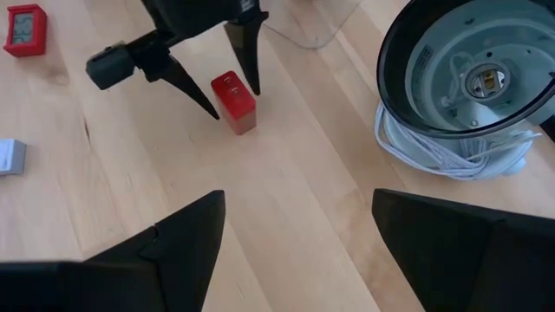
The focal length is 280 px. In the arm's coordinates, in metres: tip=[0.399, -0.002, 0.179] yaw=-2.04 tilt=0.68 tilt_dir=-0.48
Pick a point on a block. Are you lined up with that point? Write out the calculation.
Block: at (235, 104)
Going straight down, the gripper lands at: (285, 232)
Error right in the image ≈ -0.050 m
Error up in the image ≈ 0.117 m
Image right, in the arm's axes = (cos(yaw), sin(yaw)) = (cos(-2.04), sin(-2.04)) = (-0.452, -0.892)
Image up, in the arm's axes = (-sin(yaw), cos(yaw)) = (0.892, -0.452)
Move = error right × image right + error up × image up = -0.050 × (-0.452, -0.892) + 0.117 × (0.892, -0.452) = (0.127, -0.008) m
New position = tip + move = (0.399, -0.002) + (0.127, -0.008) = (0.526, -0.010) m
Length of the move = √(0.127² + (-0.008)²) = 0.127 m
Lined up (within 0.02 m)? 0.127 ≥ 0.02, so no
